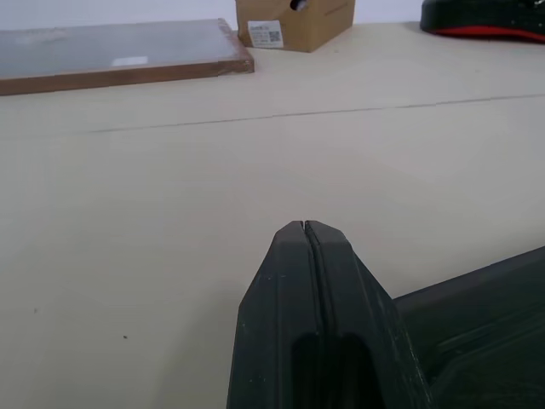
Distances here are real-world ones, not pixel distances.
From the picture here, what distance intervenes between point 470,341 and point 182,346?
92mm

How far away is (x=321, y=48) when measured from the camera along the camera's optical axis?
0.477 meters

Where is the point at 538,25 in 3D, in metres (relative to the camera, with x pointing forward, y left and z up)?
(0.457, -0.368, 0.248)

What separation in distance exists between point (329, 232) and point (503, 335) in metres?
0.065

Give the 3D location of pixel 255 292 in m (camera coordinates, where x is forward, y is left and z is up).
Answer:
(0.069, 0.004, -0.018)

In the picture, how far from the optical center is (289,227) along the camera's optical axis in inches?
3.50

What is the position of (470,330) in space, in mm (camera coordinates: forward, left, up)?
(97, -58, -37)

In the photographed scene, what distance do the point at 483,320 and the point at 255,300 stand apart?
78mm

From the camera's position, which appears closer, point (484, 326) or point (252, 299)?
point (252, 299)

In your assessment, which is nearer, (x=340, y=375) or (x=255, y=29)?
(x=340, y=375)

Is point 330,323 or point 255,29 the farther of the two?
point 255,29

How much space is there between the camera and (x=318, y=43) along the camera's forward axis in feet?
1.554

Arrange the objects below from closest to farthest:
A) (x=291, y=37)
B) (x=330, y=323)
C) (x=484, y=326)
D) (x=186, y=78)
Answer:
(x=330, y=323) → (x=484, y=326) → (x=186, y=78) → (x=291, y=37)

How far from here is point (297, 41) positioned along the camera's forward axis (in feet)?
1.495

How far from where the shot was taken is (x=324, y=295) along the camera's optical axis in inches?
2.49

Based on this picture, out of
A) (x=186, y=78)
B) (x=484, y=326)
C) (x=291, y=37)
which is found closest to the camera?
(x=484, y=326)

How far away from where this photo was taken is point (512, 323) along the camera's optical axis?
0.338ft

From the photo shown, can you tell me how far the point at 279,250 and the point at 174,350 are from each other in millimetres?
70

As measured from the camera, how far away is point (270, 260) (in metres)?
0.075

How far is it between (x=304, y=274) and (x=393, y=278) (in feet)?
0.267

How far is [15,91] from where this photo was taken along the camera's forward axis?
34.9 centimetres

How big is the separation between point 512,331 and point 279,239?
0.079 metres

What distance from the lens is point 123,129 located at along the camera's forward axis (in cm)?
27.2
